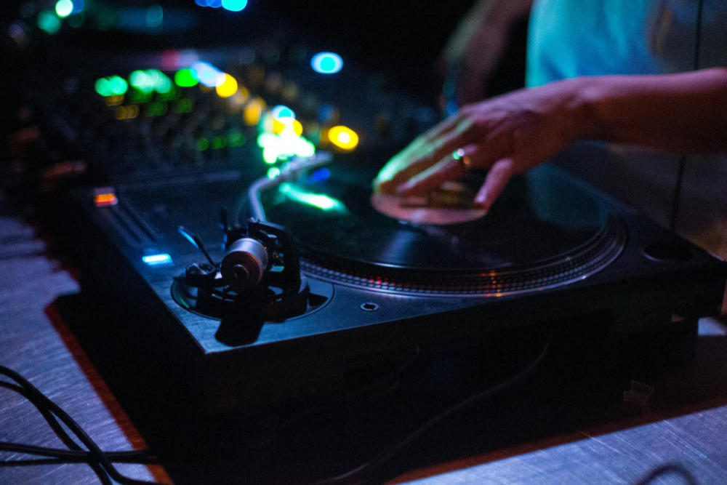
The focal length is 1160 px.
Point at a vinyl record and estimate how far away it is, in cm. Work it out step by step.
Location: (446, 247)
Edge pixels: (268, 218), (617, 238)
Size in the image = √((617 - 268)² + (238 - 218)²) = 350 px
Actual size ≈ 31.0 cm
Distance = focal length × actual size / size in the image = 1160 × 31.0 / 350 = 102.7 cm
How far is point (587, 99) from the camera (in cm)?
111.8
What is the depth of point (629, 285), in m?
0.944
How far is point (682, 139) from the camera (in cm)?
108.6
